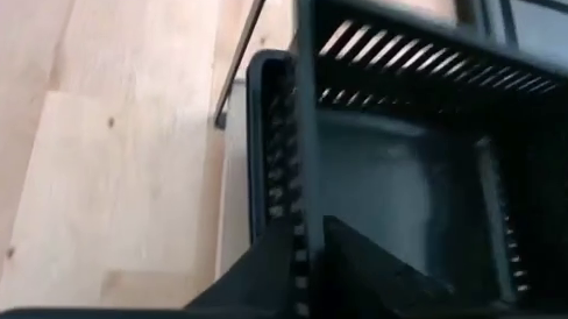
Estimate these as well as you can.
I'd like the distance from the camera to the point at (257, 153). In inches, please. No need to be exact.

6 in

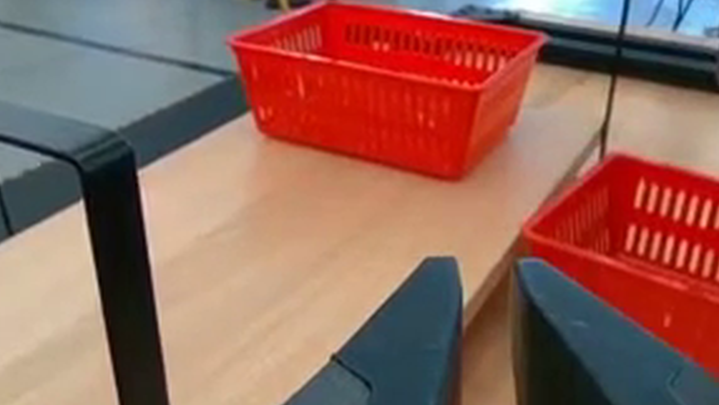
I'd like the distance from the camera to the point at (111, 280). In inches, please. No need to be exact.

6 in

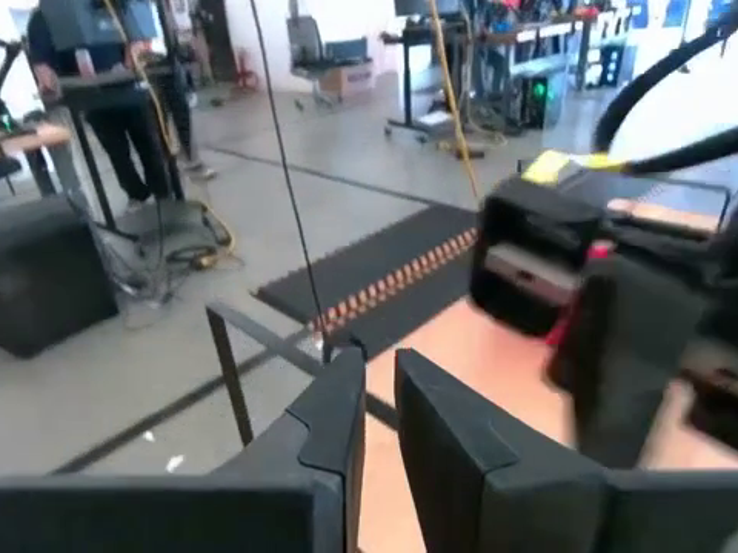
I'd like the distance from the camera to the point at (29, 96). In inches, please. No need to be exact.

100 in

